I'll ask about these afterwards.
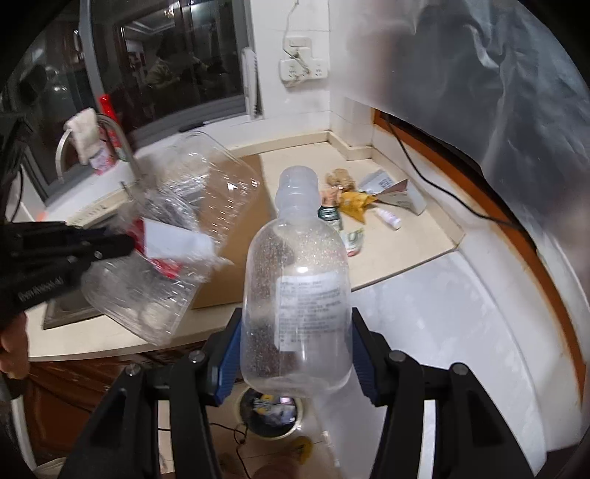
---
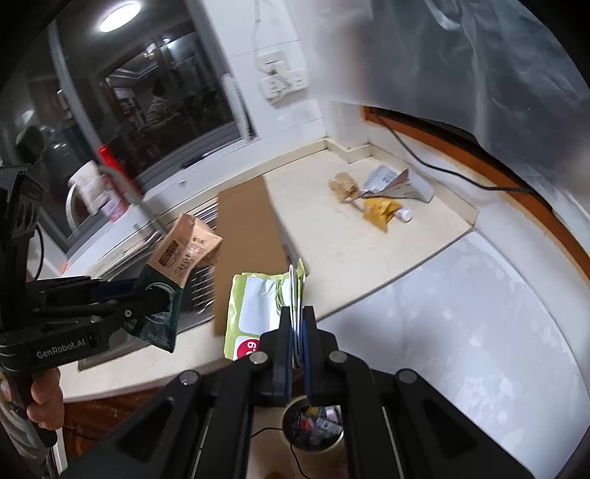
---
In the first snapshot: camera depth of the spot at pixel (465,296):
32.1cm.
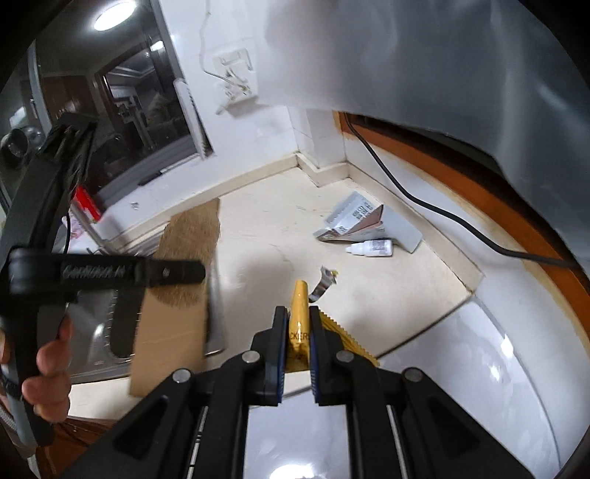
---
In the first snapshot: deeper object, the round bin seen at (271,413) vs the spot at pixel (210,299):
The round bin seen at (271,413).
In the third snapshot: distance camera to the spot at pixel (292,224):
42.5cm.
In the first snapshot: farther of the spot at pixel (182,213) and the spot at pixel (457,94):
The spot at pixel (457,94).
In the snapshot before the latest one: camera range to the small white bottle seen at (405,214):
39.0cm.
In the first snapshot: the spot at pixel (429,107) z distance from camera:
27.4cm.
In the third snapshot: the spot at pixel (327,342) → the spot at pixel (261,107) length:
57.2cm.
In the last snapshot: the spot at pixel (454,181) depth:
21.1cm.
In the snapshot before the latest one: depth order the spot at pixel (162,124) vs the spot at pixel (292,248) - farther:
The spot at pixel (162,124).
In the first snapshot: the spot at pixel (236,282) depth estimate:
35.9cm.
